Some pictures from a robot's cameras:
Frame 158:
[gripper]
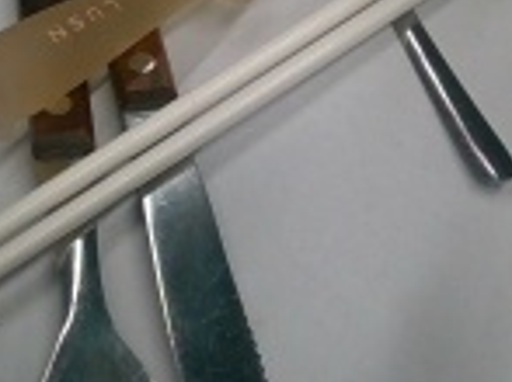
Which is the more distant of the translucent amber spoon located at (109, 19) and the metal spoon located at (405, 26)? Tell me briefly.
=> The metal spoon is further away.
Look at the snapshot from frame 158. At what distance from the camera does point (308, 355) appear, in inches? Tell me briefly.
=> I'd estimate 5.8 inches.
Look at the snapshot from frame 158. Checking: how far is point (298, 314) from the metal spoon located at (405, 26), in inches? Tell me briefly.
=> roughly 3.6 inches
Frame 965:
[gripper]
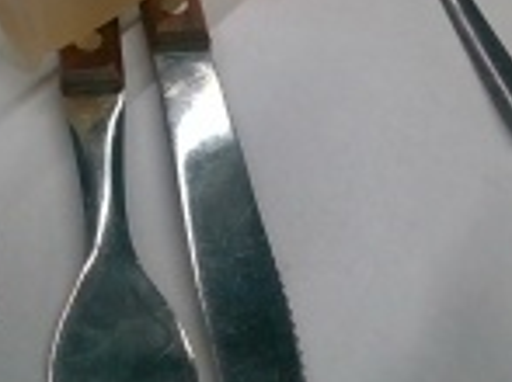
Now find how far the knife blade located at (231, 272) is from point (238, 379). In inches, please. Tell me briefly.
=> ~0.8 inches
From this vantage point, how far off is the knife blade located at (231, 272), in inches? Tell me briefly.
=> Somewhere near 5.5 inches.
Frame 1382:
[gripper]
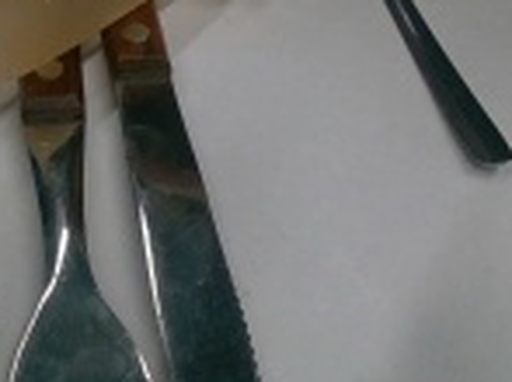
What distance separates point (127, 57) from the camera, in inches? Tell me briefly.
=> Close to 6.6 inches.
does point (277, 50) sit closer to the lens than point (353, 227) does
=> no
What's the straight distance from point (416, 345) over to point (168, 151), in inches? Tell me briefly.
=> 2.5 inches or so.
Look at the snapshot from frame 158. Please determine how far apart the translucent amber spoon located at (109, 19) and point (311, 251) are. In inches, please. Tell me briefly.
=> About 2.6 inches apart.
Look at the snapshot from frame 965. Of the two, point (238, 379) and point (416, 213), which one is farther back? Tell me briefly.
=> Point (416, 213) is deeper.
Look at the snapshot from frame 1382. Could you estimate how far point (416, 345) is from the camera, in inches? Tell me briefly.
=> Roughly 5.7 inches from the viewpoint.
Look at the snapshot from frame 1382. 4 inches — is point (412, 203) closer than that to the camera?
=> no
